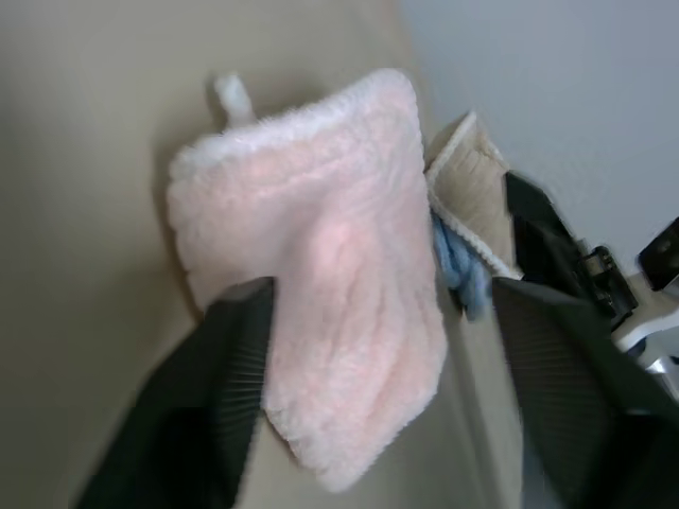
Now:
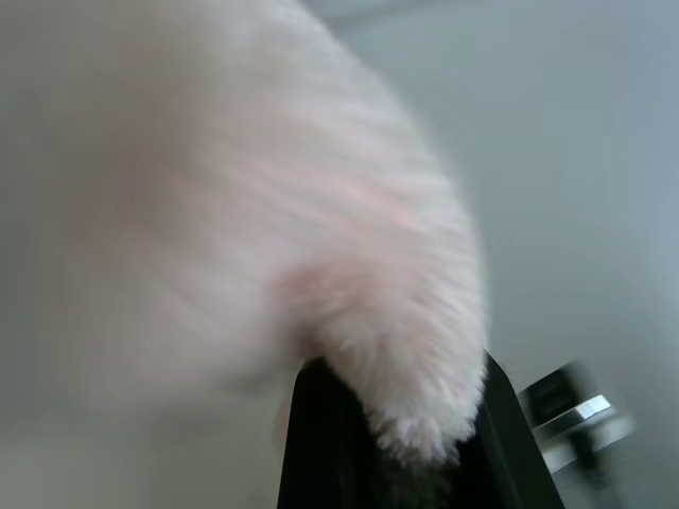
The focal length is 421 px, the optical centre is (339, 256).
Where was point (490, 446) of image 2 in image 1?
on the gripper
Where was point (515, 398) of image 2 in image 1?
on the gripper
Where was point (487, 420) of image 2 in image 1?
on the gripper
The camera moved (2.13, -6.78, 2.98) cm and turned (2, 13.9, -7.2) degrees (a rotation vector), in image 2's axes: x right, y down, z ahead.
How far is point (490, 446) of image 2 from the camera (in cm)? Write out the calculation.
In image 1: it moves with the camera, so can't triangulate
Estimated depth ≈ 6.1 cm
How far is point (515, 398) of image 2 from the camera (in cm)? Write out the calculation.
In image 1: it moves with the camera, so can't triangulate
Estimated depth ≈ 6.6 cm
